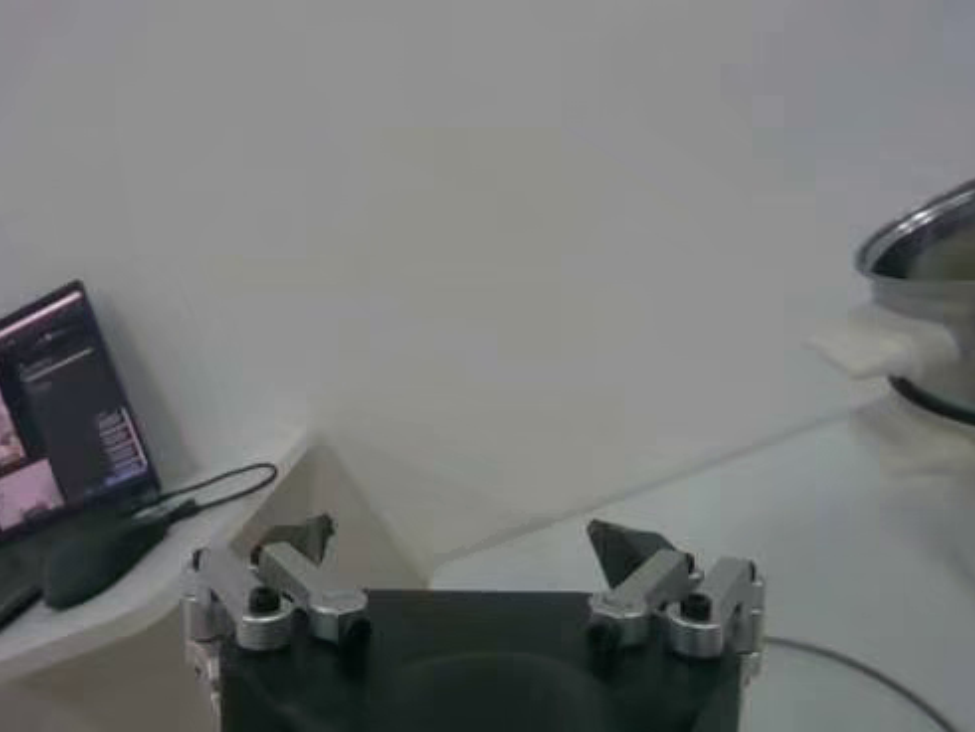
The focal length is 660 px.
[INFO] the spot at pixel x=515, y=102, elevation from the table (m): 0.422
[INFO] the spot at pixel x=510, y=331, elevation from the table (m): 0.215
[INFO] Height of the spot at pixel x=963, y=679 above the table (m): 0.000
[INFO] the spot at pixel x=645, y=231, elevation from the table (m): 0.256
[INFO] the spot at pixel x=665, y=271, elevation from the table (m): 0.211
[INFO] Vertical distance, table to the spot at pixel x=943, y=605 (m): 0.000
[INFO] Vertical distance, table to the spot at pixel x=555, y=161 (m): 0.354
